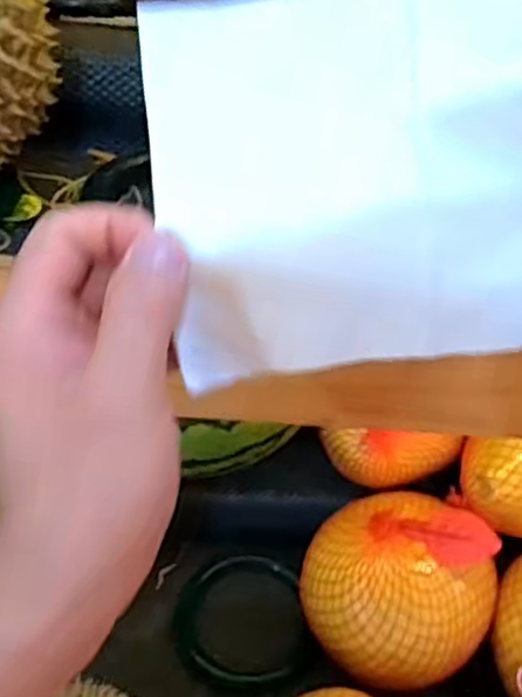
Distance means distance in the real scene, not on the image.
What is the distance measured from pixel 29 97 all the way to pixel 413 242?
25.5 centimetres

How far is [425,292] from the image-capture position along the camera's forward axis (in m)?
0.253

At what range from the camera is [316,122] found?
23.8 cm

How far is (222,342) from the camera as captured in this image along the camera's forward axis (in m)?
0.265

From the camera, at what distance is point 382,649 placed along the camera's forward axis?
25.58 inches

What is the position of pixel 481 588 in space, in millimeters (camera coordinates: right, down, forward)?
(200, 216, 686)

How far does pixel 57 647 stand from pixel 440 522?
49.3 cm

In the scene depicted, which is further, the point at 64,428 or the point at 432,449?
the point at 432,449

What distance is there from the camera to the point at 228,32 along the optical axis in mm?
233

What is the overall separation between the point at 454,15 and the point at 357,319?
10.4 cm

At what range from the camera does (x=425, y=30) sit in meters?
0.223

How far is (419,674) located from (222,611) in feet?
0.712

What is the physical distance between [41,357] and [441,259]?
0.430 feet

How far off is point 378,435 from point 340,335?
0.466 metres

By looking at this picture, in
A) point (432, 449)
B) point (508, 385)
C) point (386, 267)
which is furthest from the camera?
point (432, 449)

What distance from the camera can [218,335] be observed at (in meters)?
0.264

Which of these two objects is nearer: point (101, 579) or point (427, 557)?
point (101, 579)

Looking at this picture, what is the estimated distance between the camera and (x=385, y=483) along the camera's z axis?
0.737 metres

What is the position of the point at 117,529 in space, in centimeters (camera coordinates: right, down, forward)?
(-4.2, 5.3, 23.1)

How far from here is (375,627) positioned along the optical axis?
0.649 m

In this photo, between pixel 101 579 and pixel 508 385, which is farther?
pixel 508 385

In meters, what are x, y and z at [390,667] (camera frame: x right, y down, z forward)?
(0.111, 0.269, 0.654)

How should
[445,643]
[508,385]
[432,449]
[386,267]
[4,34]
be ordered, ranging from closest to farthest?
[386,267]
[4,34]
[508,385]
[445,643]
[432,449]
